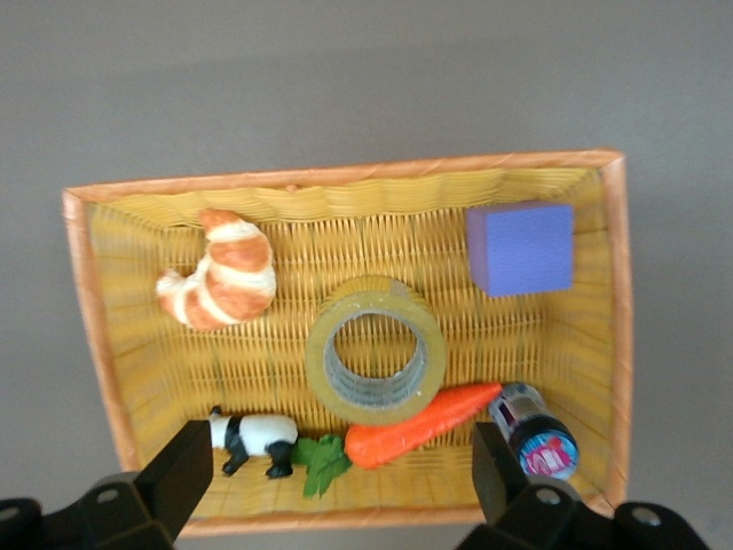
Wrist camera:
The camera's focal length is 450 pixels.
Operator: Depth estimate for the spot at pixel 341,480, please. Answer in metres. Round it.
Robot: 0.38 metres.
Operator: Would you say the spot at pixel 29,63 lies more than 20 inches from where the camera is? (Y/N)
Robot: N.
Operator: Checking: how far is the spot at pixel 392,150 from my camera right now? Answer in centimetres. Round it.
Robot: 37 centimetres.
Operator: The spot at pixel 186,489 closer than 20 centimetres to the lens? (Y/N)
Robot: Y.
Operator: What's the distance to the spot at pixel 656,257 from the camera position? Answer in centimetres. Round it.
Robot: 38 centimetres.
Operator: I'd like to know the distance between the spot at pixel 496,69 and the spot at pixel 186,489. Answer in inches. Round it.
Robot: 14 inches.
